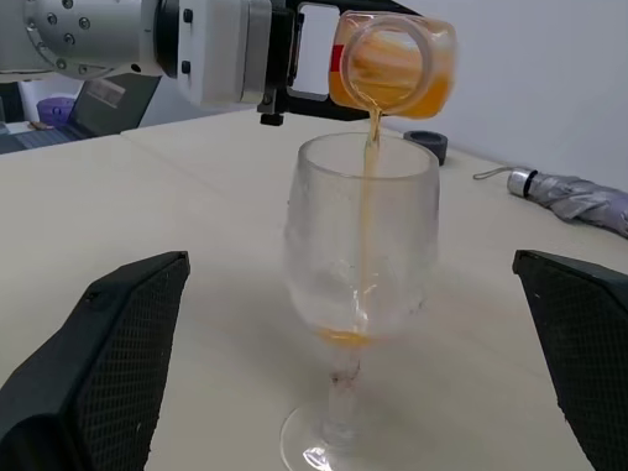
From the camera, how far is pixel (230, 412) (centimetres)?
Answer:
From the viewpoint of this photo, pixel (230, 412) is 29.1 cm away.
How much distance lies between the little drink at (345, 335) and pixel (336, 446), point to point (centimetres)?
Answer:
Going straight from the little drink at (345, 335) to pixel (336, 446) covers 9.9 cm.
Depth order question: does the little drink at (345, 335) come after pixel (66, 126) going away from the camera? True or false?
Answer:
False
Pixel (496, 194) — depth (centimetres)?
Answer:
The estimated depth of pixel (496, 194) from the camera is 58.2 cm.
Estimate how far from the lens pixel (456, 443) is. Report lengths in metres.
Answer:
The z-distance from the camera to pixel (456, 443) is 0.280 m.
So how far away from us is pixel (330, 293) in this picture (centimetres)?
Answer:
The camera is separated from pixel (330, 293) by 20.5 cm.
